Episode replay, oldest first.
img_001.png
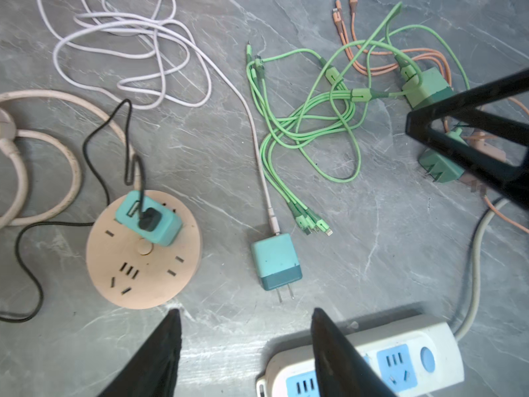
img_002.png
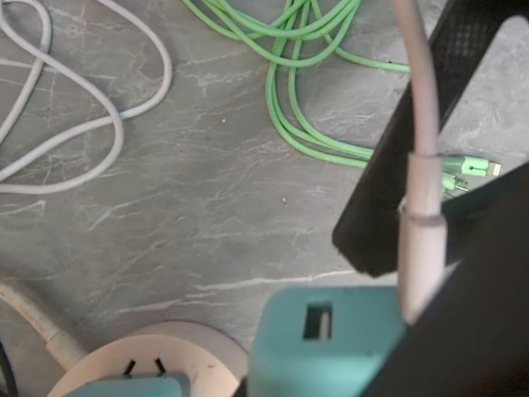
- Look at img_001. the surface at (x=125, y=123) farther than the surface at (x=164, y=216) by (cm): 7.9
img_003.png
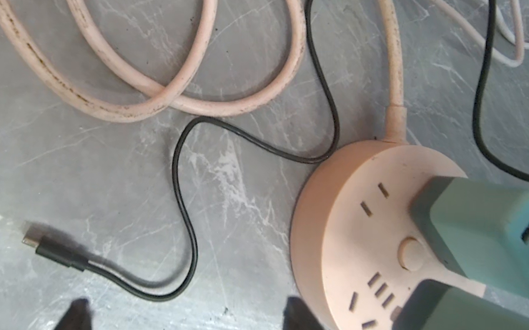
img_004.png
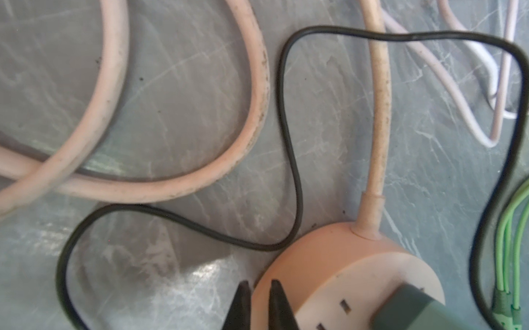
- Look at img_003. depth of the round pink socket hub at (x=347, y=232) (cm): 20.4
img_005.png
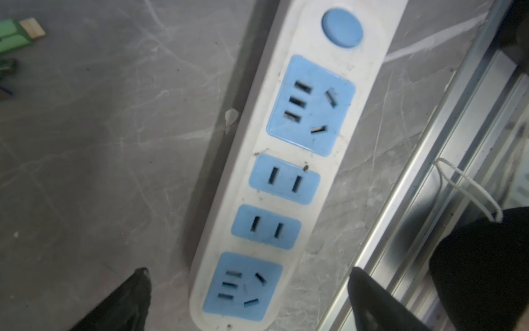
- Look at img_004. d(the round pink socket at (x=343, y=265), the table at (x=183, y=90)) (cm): 8.8
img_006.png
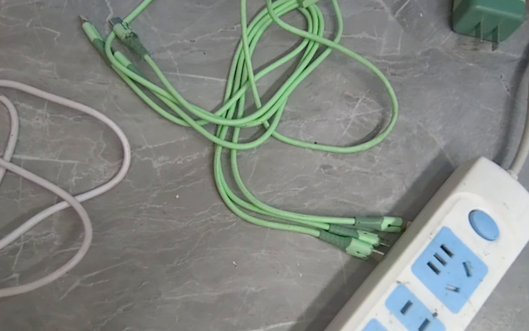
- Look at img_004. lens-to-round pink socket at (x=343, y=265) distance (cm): 9.8
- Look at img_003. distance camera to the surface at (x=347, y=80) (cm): 23.2
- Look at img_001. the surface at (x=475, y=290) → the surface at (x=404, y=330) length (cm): 10.7
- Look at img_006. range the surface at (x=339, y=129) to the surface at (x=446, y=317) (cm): 12.6
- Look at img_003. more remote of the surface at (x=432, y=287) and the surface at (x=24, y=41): surface at (x=432, y=287)
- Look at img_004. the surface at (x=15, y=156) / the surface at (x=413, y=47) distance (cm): 16.5
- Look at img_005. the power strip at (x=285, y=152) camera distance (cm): 10.0
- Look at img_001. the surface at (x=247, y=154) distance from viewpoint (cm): 26.5
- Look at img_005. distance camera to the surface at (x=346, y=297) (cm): 16.9
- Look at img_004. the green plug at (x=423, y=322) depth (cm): 9.3
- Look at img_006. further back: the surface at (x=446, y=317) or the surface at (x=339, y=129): surface at (x=339, y=129)
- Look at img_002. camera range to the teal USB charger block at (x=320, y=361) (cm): 7.4
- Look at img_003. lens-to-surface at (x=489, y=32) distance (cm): 22.3
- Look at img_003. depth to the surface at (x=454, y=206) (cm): 19.9
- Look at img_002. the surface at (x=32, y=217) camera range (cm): 26.9
